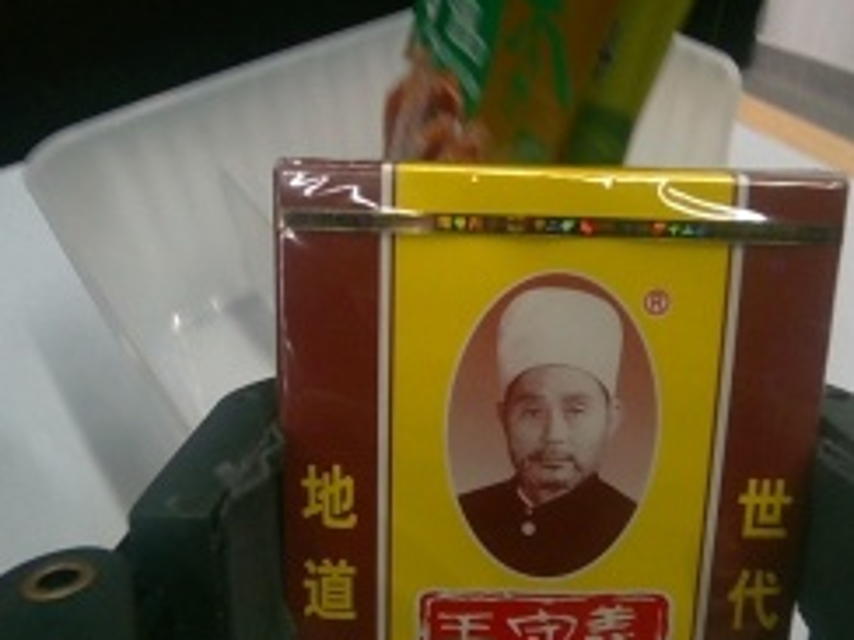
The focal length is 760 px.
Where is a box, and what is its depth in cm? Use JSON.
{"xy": [554, 323], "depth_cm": 8.0}
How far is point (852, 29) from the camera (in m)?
1.623
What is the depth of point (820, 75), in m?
1.730
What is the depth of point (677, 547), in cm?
8.4
